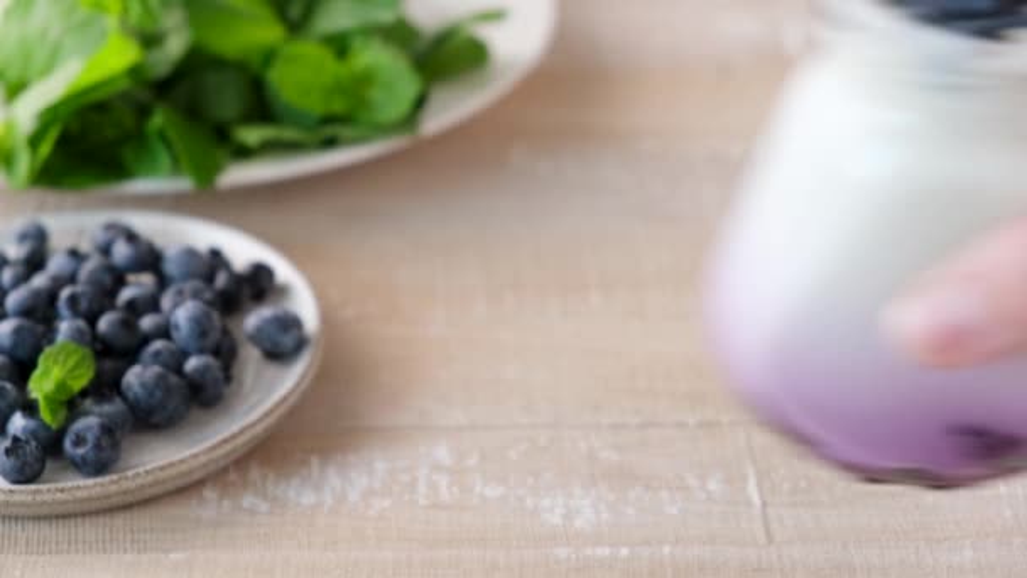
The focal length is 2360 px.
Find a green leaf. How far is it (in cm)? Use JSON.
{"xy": [306, 136], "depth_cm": 61.4}
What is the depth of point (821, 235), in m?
0.372
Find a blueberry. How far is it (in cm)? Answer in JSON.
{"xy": [156, 396], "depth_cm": 50.8}
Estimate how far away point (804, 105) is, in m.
0.377
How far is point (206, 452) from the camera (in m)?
0.499
